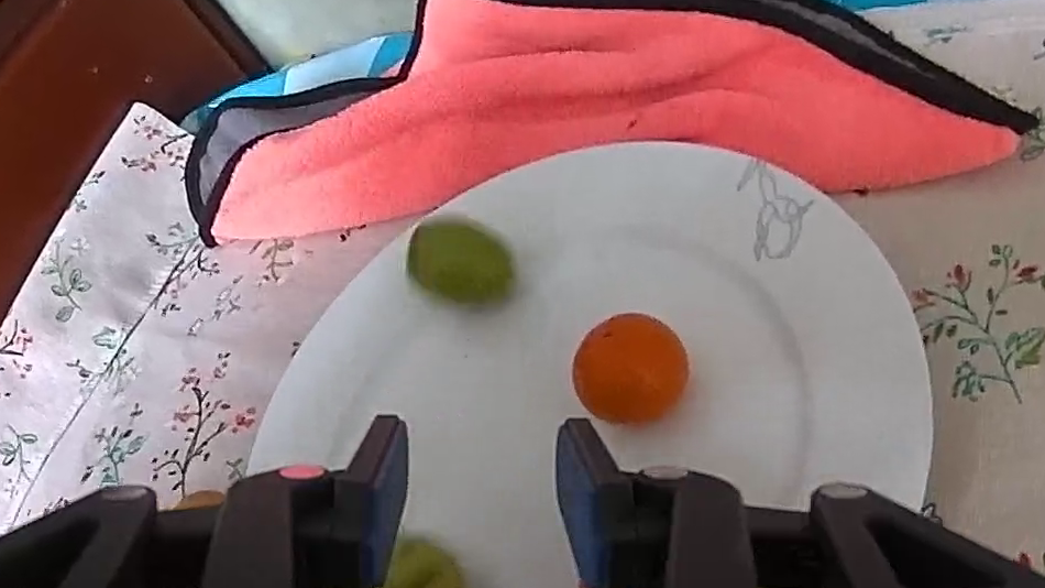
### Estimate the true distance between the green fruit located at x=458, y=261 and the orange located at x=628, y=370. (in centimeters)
Around 7.3cm.

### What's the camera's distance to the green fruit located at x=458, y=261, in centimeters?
Around 25.4cm.

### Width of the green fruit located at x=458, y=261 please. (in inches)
Around 1.4in.

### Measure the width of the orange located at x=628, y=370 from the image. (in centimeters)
Around 3.0cm.

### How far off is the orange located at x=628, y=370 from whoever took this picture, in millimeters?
Around 201mm.

